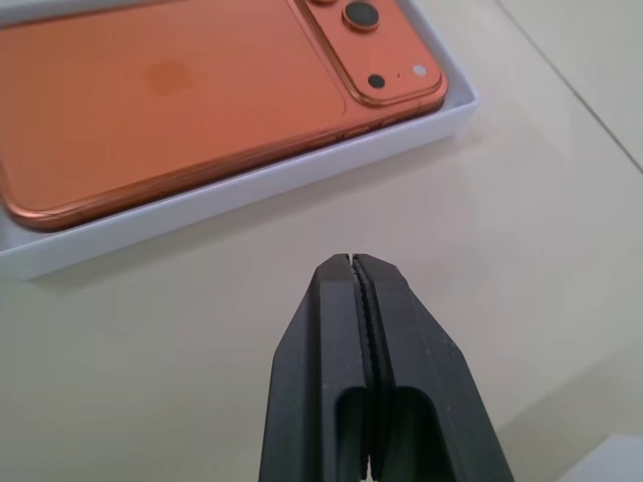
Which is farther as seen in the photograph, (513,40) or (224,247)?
(513,40)

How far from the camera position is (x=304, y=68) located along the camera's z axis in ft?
0.525

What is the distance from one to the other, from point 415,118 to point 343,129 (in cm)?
3.6

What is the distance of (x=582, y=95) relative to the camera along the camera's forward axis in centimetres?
21.6

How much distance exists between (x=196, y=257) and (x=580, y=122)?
0.203 m

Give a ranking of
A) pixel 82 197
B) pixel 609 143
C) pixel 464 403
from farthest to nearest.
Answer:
pixel 609 143, pixel 82 197, pixel 464 403

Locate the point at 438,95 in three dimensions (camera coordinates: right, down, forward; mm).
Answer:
(51, -61, 166)

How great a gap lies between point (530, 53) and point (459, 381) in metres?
0.223

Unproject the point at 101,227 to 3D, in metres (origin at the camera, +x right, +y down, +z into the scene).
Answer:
(-0.068, -0.004, 0.124)

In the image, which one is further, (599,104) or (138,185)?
(599,104)

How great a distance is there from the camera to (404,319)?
2.72 inches

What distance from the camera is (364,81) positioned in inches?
6.29

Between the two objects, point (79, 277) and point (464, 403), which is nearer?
point (464, 403)

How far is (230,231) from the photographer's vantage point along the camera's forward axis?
0.487 feet

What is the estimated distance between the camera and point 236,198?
0.478ft

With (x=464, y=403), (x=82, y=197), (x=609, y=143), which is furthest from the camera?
(x=609, y=143)

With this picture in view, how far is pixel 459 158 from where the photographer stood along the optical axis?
18.1cm

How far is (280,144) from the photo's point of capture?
0.145m

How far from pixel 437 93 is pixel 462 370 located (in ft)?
0.443

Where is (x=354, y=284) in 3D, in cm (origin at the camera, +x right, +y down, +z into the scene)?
(0.7, 0.9, 7.7)

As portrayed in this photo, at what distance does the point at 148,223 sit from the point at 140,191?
0.011m

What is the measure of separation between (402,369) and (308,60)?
5.47 inches

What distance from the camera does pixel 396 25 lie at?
0.175 metres
